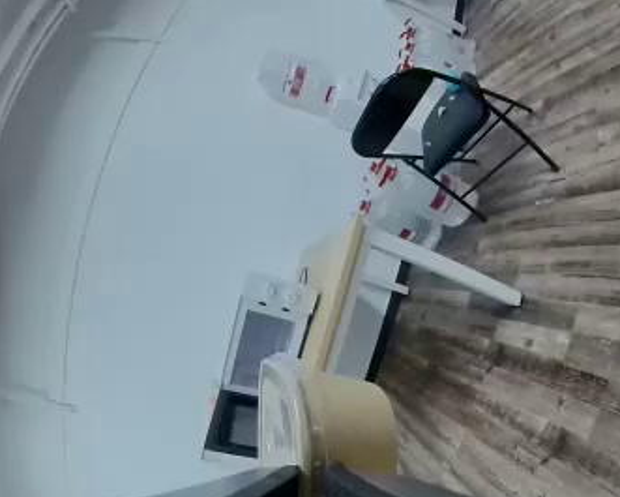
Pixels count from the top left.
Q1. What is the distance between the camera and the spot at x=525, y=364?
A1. 80.1 cm

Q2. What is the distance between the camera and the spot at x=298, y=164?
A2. 181.8 cm

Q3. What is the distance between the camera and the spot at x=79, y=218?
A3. 157.5 cm

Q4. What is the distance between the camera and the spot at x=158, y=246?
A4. 163.7 cm

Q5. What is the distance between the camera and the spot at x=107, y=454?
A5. 140.5 cm

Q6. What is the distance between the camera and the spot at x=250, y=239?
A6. 172.4 cm

